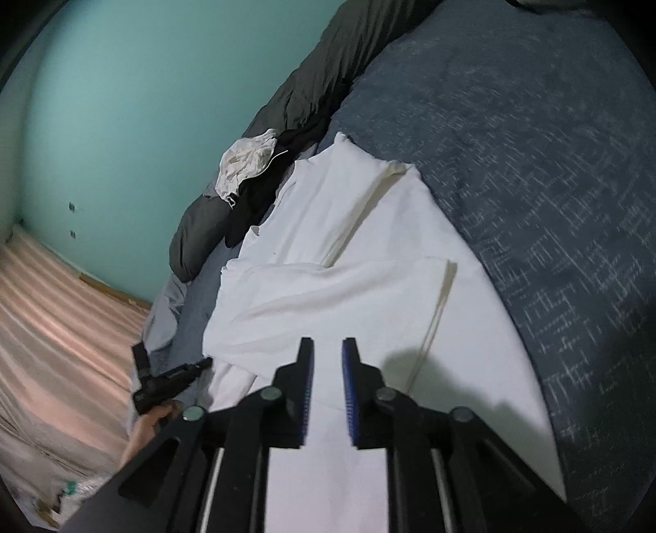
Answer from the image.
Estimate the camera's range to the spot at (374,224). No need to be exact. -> Roughly 0.20 m from the viewpoint.
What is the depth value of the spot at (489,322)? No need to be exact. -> 0.10 m, roughly.
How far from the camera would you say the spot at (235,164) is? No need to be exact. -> Somewhere near 0.69 m.
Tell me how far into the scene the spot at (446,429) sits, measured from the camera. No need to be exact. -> Roughly 0.06 m.
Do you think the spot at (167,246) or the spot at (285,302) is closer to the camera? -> The spot at (285,302) is closer to the camera.
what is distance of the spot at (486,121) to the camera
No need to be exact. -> It's roughly 0.14 m from the lens.
